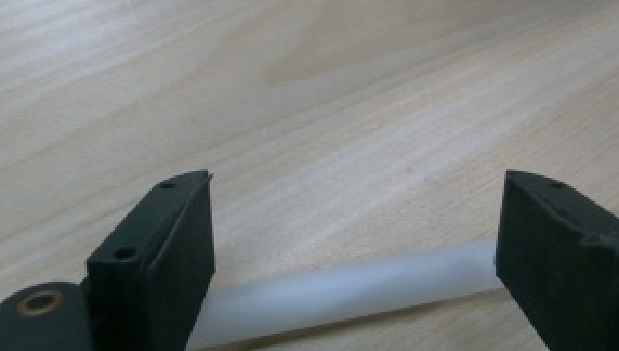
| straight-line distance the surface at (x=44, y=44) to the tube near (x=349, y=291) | 4.8 in. |
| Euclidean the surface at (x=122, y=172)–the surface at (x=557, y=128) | 5.1 in. |
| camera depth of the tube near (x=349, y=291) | 4.2 in. |
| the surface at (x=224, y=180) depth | 5.1 in. |
